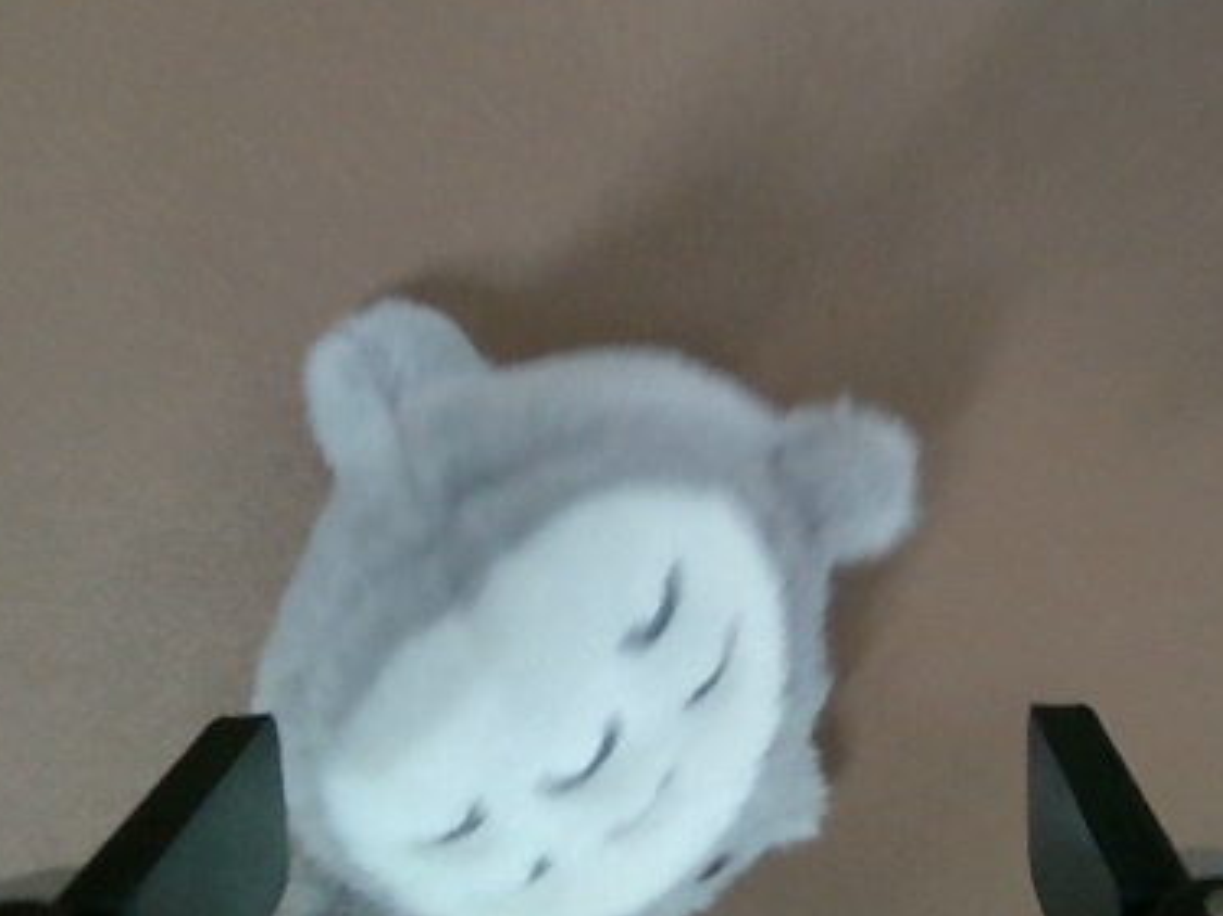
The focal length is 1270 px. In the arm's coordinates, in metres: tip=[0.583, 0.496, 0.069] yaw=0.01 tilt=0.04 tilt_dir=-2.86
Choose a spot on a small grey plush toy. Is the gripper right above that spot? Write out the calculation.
Small grey plush toy: pixel (543, 682)
Going straight down, the gripper lands at: (671, 665)
Gap right in the image ≈ -0.018 m
Gap up in the image ≈ -0.001 m
Image right, in the arm's axes = (cos(yaw), sin(yaw)) = (cos(0.01), sin(0.01)) = (1.000, 0.010)
Image up, in the arm's axes = (-sin(yaw), cos(yaw)) = (-0.010, 1.000)
Move = gap right · image right + gap up · image up = -0.018 · (1.000, 0.010) + (-0.001) · (-0.010, 1.000) = (-0.018, -0.001) m
Target = tip + move = (0.583, 0.496) + (-0.018, -0.001) = (0.565, 0.495) m
Distance to move = √((-0.018)² + (-0.001)²) = 0.018 m
Lined up (within 0.02 m)? 0.018 < 0.02, so yes
